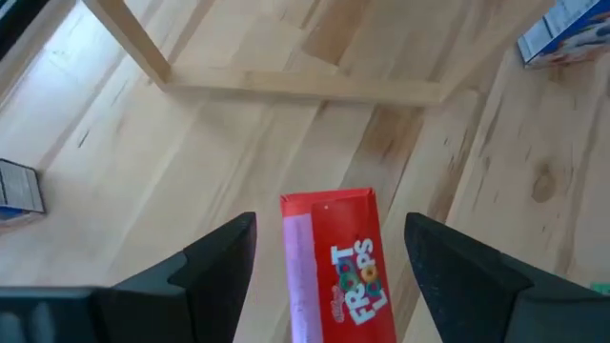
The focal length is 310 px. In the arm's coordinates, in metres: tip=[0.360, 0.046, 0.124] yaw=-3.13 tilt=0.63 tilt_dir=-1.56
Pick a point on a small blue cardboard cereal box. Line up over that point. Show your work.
Small blue cardboard cereal box: at (566, 39)
Where the gripper would land: (321, 246)
Gap right in the image ≈ 0.191 m
Gap up in the image ≈ 0.154 m
Image right, in the arm's axes = (cos(yaw), sin(yaw)) = (cos(-3.13), sin(-3.13)) = (-1.000, -0.012)
Image up, in the arm's axes = (-sin(yaw), cos(yaw)) = (0.012, -1.000)
Move = gap right * image right + gap up * image up = 0.191 * (-1.000, -0.012) + 0.154 * (0.012, -1.000) = (-0.189, -0.156) m
Target = tip + move = (0.360, 0.046) + (-0.189, -0.156) = (0.171, -0.110) m
Length of the move = sqrt((-0.189)^2 + (-0.156)^2) = 0.245 m
Already lined up (within 0.02 m)? 0.245 >= 0.02, so no
